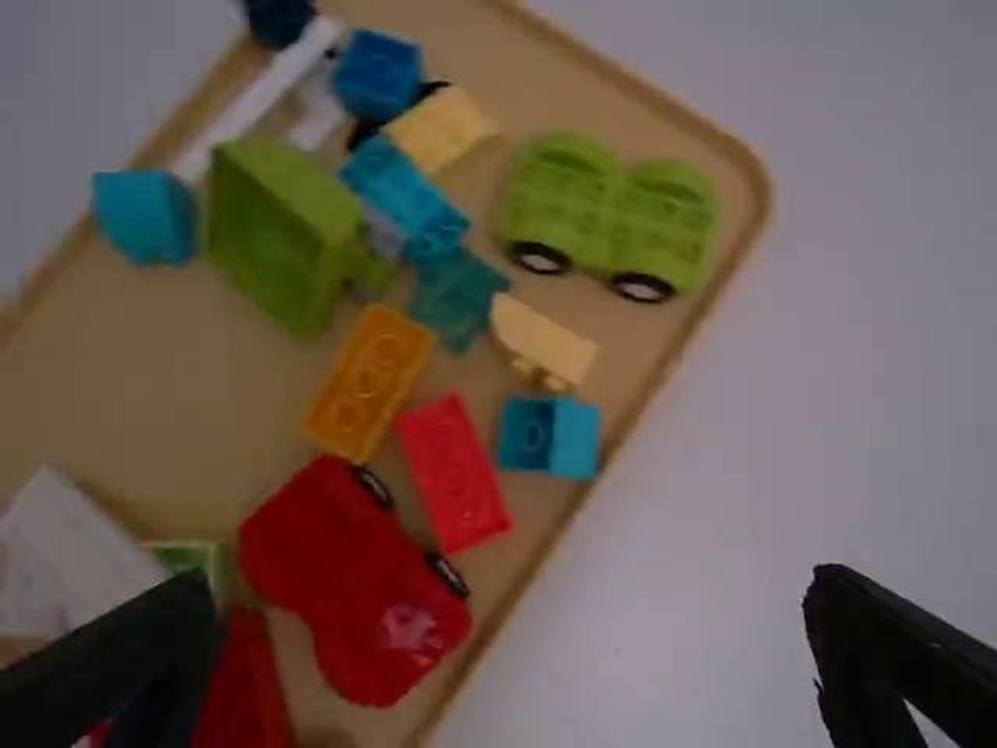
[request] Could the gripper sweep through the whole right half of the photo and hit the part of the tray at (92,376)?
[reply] no
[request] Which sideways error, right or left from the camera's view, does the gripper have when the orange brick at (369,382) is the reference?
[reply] right
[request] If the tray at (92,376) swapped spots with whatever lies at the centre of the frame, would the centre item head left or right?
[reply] left
